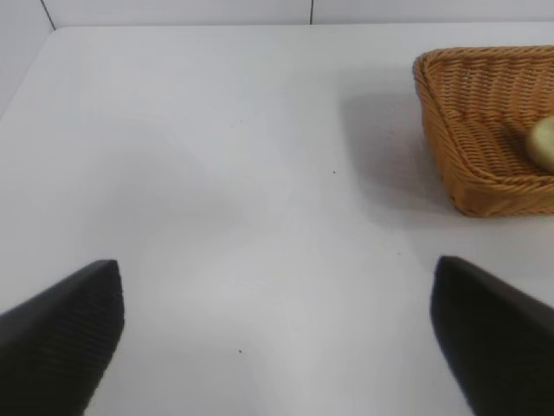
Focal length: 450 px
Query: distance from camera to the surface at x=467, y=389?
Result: Estimated at 10.7 centimetres.
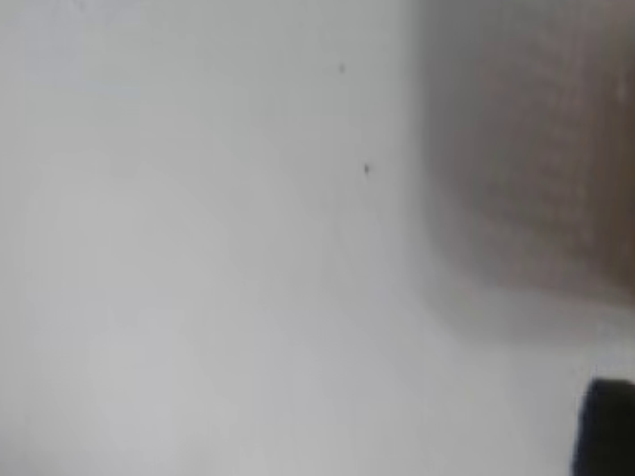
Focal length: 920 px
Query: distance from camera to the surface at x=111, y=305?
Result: Estimated at 37.0 centimetres.
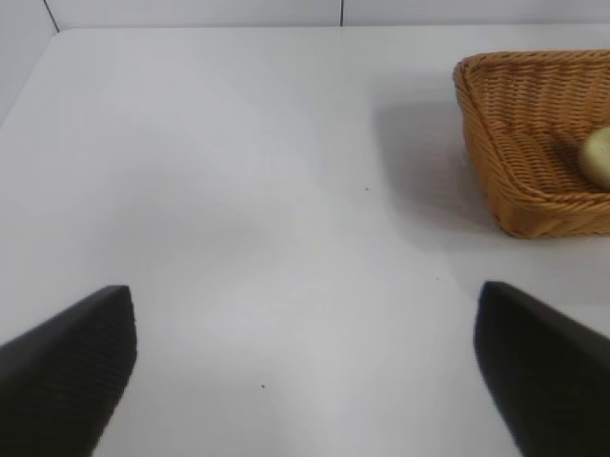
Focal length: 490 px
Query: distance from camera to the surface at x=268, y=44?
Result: Estimated at 64.7 centimetres.
